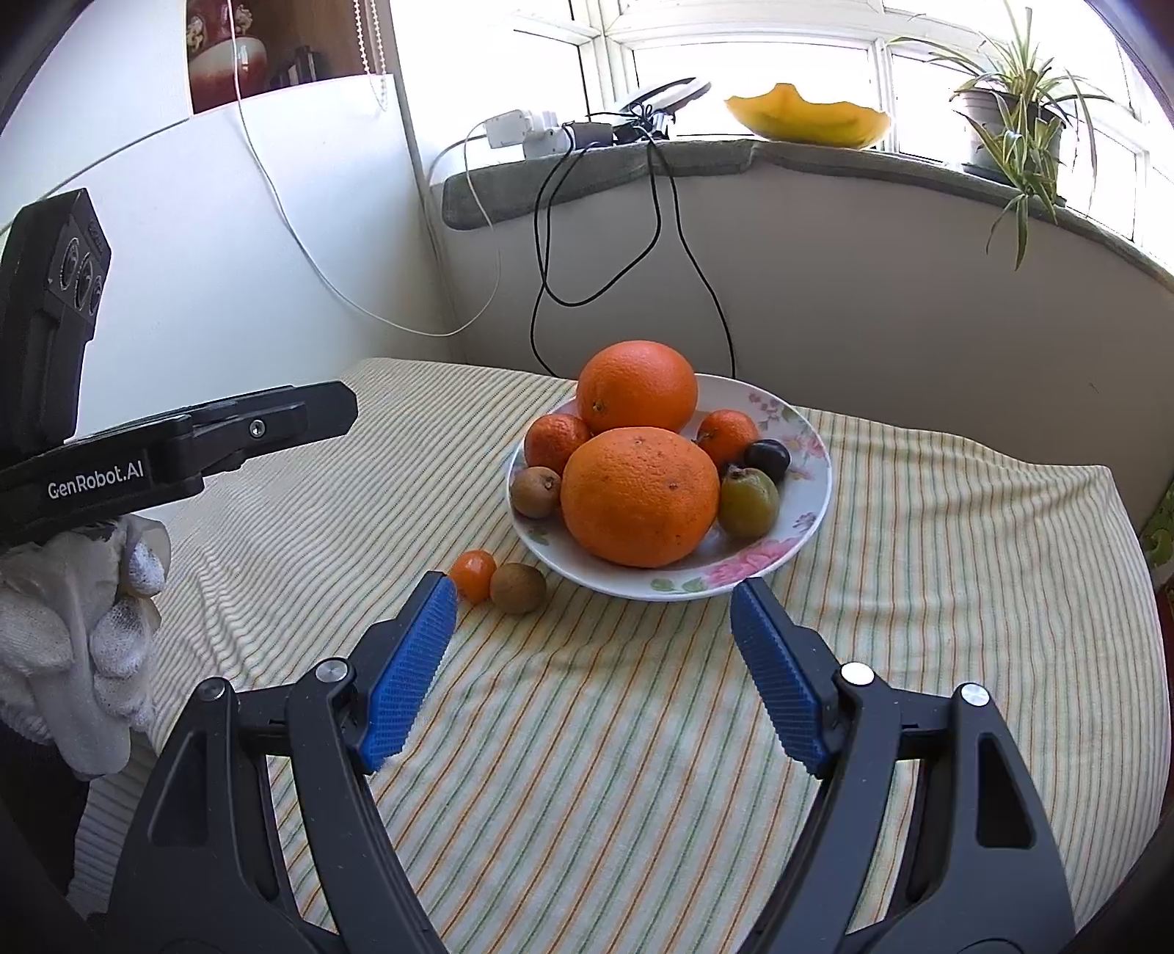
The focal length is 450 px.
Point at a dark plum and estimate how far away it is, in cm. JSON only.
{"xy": [769, 461], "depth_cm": 22.7}
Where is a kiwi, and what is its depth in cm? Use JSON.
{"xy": [518, 588], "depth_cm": 20.4}
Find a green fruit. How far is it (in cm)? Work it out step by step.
Pixel: (749, 501)
Endpoints: (746, 542), (753, 467)
Apparent span = sqrt((753 - 746)^2 + (542 - 467)^2) = 75 px
True span: about 3.5 cm
Distance = focal length * true span / apparent span = 450 * 3.5 / 75 = 21.0 cm
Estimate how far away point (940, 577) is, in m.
0.179
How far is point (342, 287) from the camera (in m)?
0.475
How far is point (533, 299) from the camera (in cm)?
56.6
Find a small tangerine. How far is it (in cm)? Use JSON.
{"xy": [474, 574], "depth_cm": 21.4}
